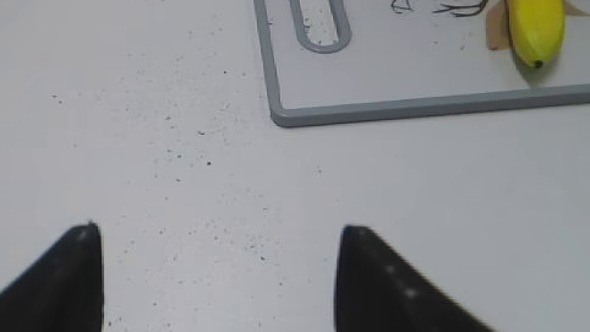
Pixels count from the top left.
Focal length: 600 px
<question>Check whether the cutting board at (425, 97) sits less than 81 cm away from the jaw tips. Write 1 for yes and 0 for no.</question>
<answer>1</answer>
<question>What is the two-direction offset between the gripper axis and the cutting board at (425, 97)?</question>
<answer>right: 14.3 cm / down: 6.3 cm</answer>
